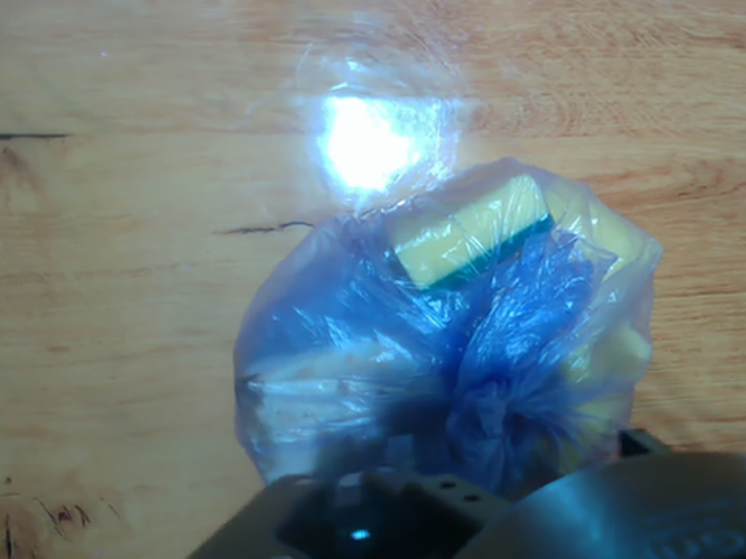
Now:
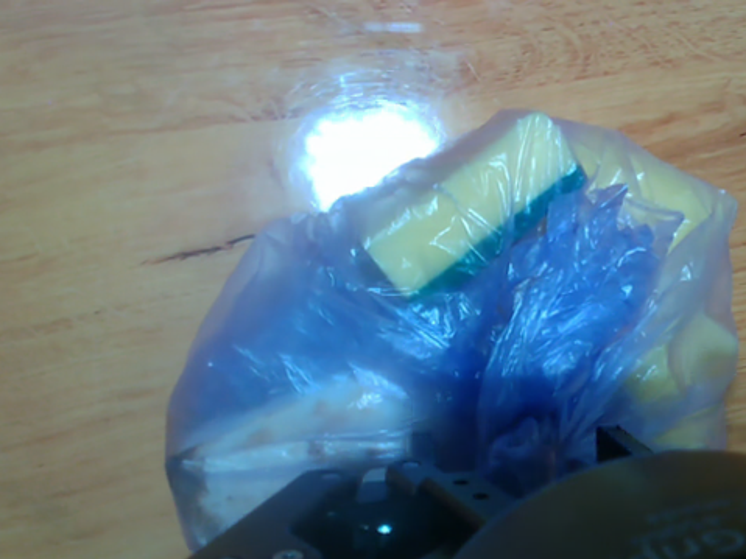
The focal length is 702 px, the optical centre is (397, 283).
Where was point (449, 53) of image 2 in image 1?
[467, 103]
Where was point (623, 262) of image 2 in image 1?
[569, 286]
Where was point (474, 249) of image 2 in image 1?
[471, 264]
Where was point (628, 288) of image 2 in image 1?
[570, 303]
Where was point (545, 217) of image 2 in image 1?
[522, 247]
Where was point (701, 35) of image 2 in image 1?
[661, 114]
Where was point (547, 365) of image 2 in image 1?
[509, 348]
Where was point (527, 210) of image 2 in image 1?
[510, 241]
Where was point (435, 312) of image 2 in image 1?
[438, 302]
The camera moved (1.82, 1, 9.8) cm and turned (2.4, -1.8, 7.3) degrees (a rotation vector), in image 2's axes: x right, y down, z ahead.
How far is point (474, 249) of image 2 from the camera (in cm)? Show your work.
Same point in image 1: (471, 264)
Lens distortion: small
Corrected for the turn = (471, 264) rotated by (-2.4, 1.8, -7.3) degrees = (492, 283)
Disparity in y = 283 - 249 = 34 px
Pixels from centre = 283 - 283 = 0 px
Depth = (focal length * move down - pixels from centre * move ahead) / disparity = (702 * 1 - 0 * 9.8) / 34 = (702 - 0) / 34 = 702 / 34 = 20.6 cm
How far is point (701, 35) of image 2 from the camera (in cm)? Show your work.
Same point in image 1: (661, 114)
Lens distortion: small
Corrected for the turn = (661, 114) rotated by (-2.4, 1.8, -7.3) degrees = (662, 109)
Disparity in y = 109 - 35 = 74 px
Pixels from centre = 109 - 283 = -174 px
Depth = (focal length * move down - pixels from centre * move ahead) / disparity = (702 * 1 - (-174) * 9.8) / 74 = (702 - (-1705.2)) / 74 = 2407.2 / 74 = 32.5 cm
